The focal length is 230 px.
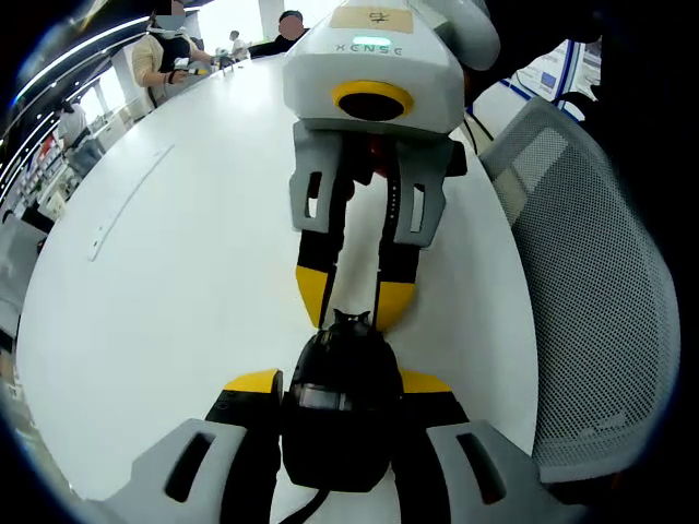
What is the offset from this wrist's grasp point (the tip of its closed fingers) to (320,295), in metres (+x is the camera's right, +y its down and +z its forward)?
(-0.019, -0.039, 0.029)

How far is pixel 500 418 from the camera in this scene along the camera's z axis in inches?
4.98

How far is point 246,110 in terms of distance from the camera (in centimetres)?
40.0

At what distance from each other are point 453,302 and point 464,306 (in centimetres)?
1.1

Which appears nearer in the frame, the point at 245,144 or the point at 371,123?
the point at 371,123

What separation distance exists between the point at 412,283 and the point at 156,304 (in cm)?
23.6

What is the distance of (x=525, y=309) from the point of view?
0.175 metres

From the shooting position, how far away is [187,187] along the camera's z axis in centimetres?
26.2

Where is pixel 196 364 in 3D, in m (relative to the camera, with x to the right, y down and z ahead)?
(-0.123, 0.082, 0.149)

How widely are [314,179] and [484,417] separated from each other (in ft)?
0.708

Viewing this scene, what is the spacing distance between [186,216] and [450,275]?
301 millimetres

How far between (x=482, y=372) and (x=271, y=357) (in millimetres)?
168

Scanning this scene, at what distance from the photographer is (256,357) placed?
157mm

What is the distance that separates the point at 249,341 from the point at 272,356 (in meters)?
0.023

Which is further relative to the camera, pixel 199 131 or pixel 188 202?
pixel 199 131

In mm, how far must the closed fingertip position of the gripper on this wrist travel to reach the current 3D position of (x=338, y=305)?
70

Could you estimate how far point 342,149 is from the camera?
0.117m

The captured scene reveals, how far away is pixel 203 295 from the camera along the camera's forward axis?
0.181 m

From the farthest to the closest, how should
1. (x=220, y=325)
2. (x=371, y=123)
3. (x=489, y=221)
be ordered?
(x=489, y=221)
(x=220, y=325)
(x=371, y=123)

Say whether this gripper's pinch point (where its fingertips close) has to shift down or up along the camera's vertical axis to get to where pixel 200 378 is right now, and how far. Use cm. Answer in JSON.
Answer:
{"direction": "down", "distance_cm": 3.3}

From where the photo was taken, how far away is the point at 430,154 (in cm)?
10.9

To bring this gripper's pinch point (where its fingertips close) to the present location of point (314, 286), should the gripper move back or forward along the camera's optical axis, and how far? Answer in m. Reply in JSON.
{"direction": "forward", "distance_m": 0.028}

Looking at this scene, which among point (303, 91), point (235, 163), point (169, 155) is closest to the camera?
point (303, 91)

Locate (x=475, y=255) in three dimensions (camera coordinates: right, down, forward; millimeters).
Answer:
(131, -9, 204)

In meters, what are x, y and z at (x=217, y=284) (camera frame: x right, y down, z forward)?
(-0.115, 0.018, 0.187)

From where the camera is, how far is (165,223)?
228 millimetres
